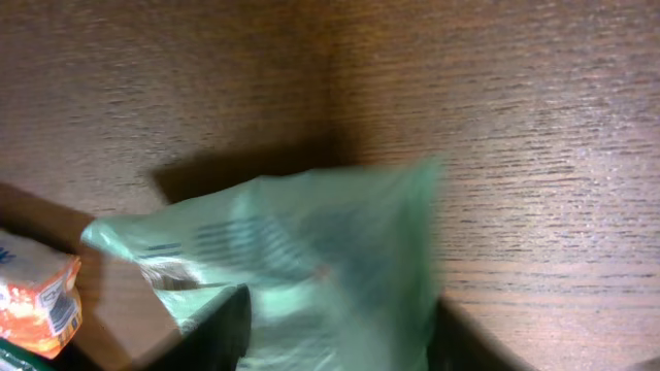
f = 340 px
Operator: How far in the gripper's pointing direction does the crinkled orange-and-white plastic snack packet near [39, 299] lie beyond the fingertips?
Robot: Still 0.034 m.
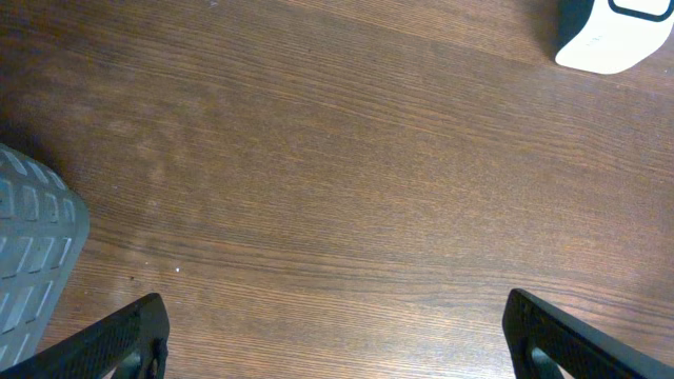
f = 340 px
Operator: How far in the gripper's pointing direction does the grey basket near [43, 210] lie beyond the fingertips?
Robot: Still 0.112 m.
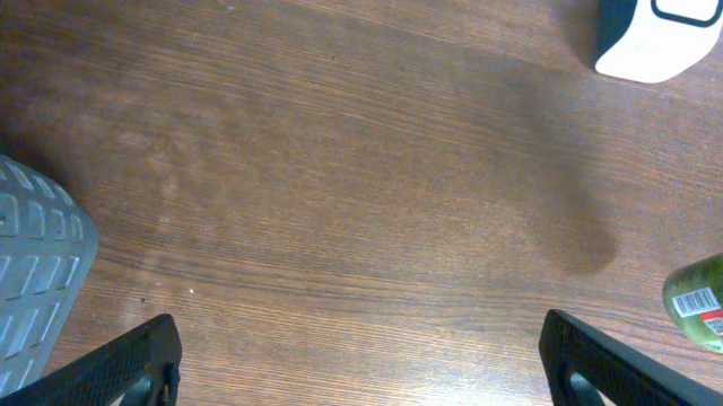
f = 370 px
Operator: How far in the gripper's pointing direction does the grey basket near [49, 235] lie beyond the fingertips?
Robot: Still 0.110 m.
